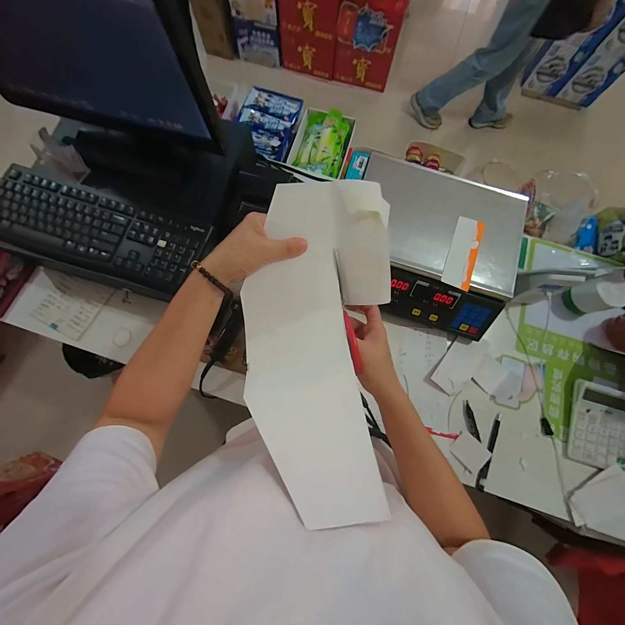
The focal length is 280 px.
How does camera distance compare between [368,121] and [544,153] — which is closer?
[368,121]

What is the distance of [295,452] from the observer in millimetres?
261

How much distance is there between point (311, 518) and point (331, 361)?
15.5 centimetres

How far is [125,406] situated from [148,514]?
120 mm

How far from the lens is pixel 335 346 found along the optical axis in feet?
1.114

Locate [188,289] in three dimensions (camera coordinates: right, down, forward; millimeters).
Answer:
(-142, -26, 318)

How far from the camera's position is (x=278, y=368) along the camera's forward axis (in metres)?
0.332

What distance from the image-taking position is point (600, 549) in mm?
690

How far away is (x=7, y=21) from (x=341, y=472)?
75.2 centimetres

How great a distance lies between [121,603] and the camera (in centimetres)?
15.8

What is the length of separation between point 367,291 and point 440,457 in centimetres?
21.8

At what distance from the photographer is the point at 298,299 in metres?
0.365

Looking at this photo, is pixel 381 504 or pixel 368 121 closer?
pixel 381 504

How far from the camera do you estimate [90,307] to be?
0.644m

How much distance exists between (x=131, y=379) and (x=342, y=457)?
0.788ft

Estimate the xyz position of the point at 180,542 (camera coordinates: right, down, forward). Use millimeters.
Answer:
(-90, 157, 190)

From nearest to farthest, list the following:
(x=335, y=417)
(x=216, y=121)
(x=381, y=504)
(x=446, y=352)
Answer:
(x=381, y=504) → (x=335, y=417) → (x=216, y=121) → (x=446, y=352)

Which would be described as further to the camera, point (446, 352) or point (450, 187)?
point (446, 352)

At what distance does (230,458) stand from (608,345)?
0.811 m

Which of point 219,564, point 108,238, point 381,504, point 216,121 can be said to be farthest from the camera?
point 108,238

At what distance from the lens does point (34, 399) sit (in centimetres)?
144.3

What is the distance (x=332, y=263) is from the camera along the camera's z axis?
362 millimetres

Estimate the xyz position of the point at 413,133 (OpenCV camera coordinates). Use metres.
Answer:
(0.592, -1.048, 1.629)
